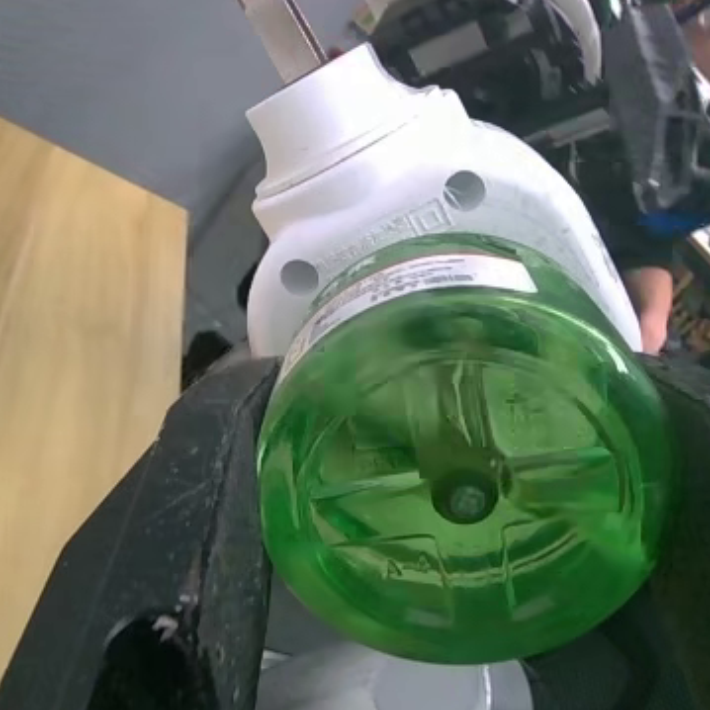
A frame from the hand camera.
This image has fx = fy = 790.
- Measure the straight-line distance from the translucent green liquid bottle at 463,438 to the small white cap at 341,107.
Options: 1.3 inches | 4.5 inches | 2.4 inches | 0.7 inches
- 2.4 inches
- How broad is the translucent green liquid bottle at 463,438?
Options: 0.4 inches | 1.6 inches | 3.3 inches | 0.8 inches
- 1.6 inches
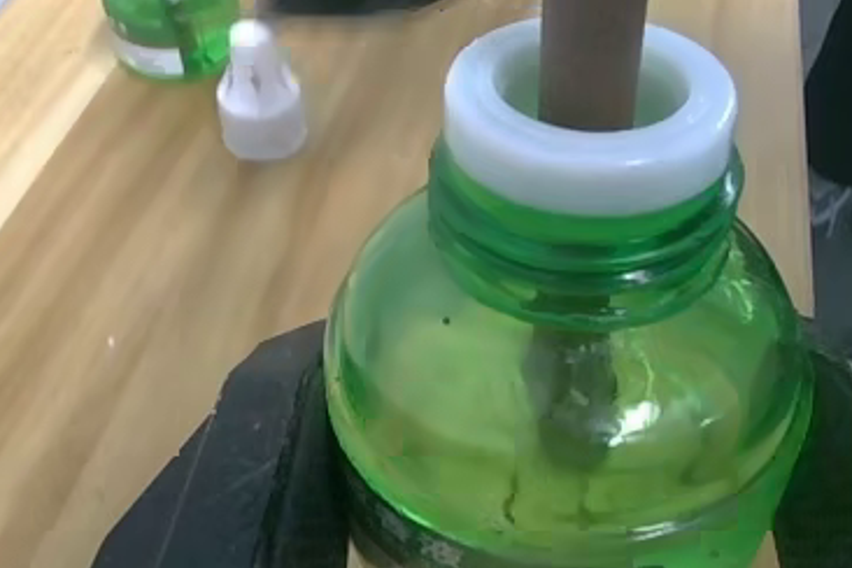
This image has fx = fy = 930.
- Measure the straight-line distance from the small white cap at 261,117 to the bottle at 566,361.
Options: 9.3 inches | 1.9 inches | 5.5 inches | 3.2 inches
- 9.3 inches
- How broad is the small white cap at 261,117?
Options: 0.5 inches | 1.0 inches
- 1.0 inches
